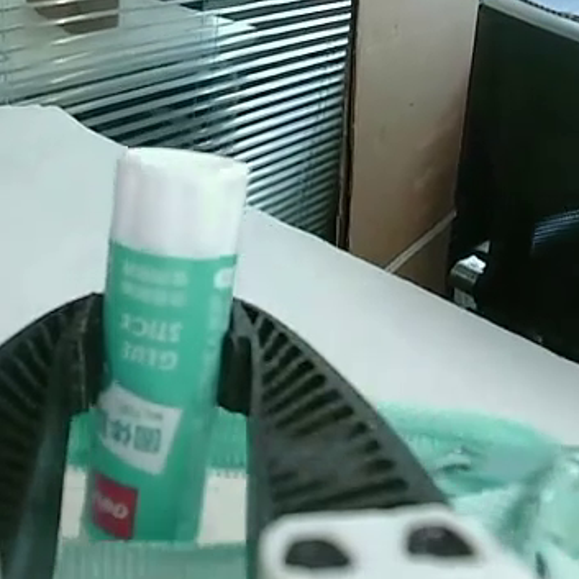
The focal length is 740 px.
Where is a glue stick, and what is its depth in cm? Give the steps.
Pixel: (169, 281)
Edges: (105, 341), (220, 354)
Span in pixels = sqrt((220 - 105)^2 + (354 - 341)^2) = 116 px
True span ≈ 2.0 cm
Depth = focal length * true span / span in pixels = 740 * 2.0 / 116 = 12.8 cm
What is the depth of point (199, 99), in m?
1.03
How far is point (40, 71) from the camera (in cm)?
83.0
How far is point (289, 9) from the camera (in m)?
1.10
